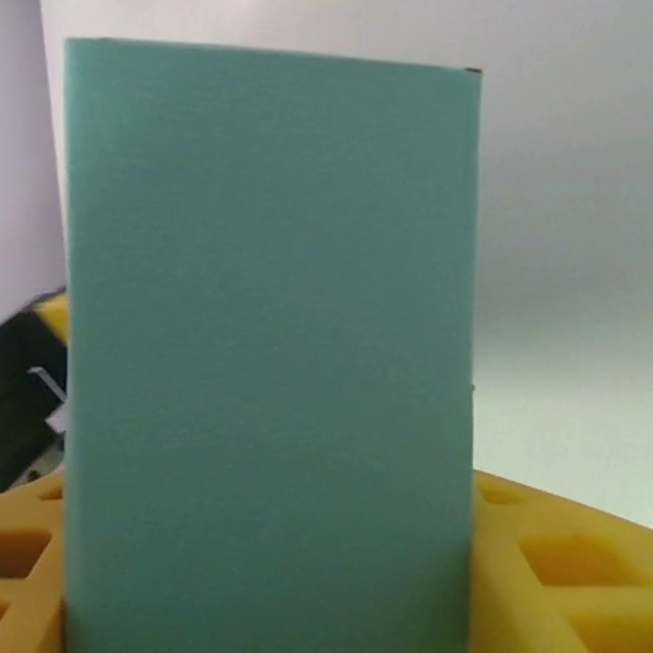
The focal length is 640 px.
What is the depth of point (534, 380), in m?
0.164
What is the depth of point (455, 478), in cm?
6.5
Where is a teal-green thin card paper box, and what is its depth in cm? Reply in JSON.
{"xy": [274, 203], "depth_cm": 6.1}
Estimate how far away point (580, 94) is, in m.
0.144
